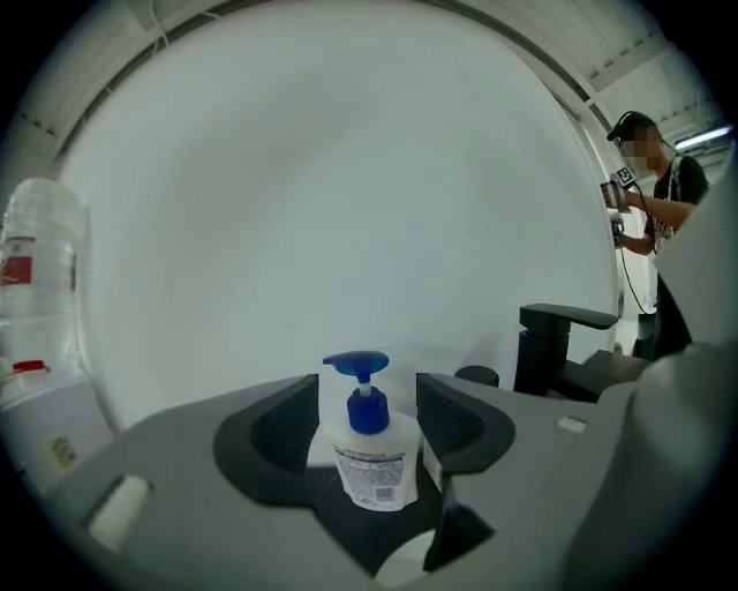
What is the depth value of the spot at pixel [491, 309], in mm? 184 mm
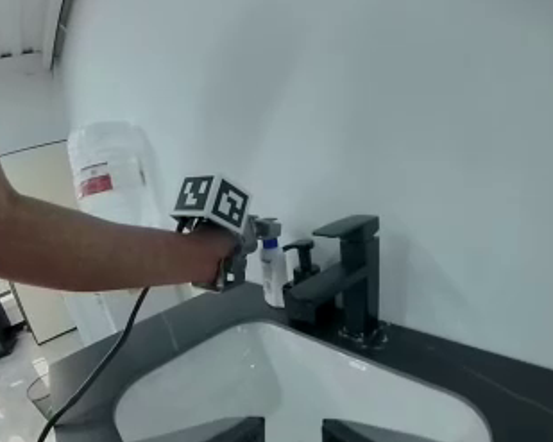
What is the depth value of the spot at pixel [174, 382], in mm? 352 mm
